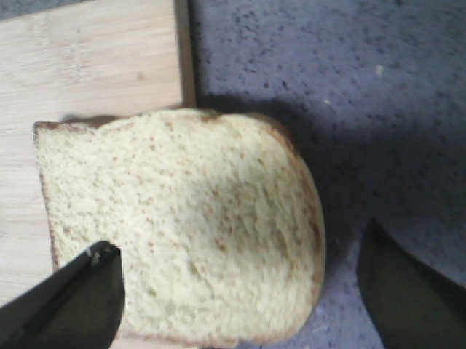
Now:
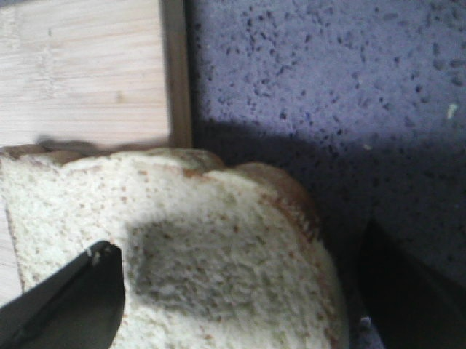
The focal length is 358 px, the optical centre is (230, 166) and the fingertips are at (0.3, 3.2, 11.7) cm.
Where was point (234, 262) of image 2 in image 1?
[241, 182]
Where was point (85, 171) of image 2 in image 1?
[119, 129]
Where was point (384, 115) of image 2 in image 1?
[336, 78]
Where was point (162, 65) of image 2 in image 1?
[175, 49]
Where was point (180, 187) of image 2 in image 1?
[198, 131]
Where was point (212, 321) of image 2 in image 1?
[225, 232]
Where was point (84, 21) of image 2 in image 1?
[109, 20]
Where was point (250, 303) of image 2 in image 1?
[254, 212]
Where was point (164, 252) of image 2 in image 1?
[186, 185]
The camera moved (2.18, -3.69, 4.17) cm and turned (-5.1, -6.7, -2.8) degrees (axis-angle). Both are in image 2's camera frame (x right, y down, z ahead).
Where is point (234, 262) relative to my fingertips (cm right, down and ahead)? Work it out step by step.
In image 1: (241, 182)
Lens distortion: small
Corrected for the turn = (241, 182) rotated by (5.1, 6.7, 2.8) degrees = (283, 152)
Disparity in y = 152 - 262 = -110 px
Pixels from centre = 152 - 166 = -14 px
Depth = (focal length * move down - pixels from centre * move ahead) / disparity = (358 * (-3.69) - (-14) * 4.17) / (-110) = (-1321.02 - (-58.38)) / (-110) = -1262.64 / (-110) = 11.5 cm
Right of the camera = (x - centre x) * depth / focal length = (234 - 230) * 11.5 / 358 = 0.1 cm
Down from the camera = (y - centre y) * depth / focal length = (262 - 166) * 11.5 / 358 = 3.1 cm
From the fingertips = (right, down, depth) - fingertips = (0.1, 3.1, 11.5) - (0.3, 3.2, 11.7) = (-0.2, -0.1, -0.2) cm
If I closed now, would that point be between the fingertips? yes
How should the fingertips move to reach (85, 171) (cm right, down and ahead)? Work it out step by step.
In image 1: (119, 129)
Lens distortion: small
Corrected for the turn = (119, 129) rotated by (5.1, 6.7, 2.8) degrees = (165, 94)
Disparity in x = 165 - 85 = 80 px
Pixels from centre = 165 - 230 = -65 px
Depth = (focal length * move right - pixels from centre * move ahead) / disparity = (358 * 2.18 - (-65) * 4.17) / 80 = (780.44 - (-271.05)) / 80 = 1051.49 / 80 = 13.1 cm
Right of the camera = (x - centre x) * depth / focal length = (85 - 230) * 13.1 / 358 = -5.3 cm
Down from the camera = (y - centre y) * depth / focal length = (171 - 166) * 13.1 / 358 = 0.2 cm
From the fingertips = (right, down, depth) - fingertips = (-5.3, 0.2, 13.1) - (0.3, 3.2, 11.7) = (-5.6, -3.0, 1.4) cm
If I closed now, would that point be between the fingertips? no
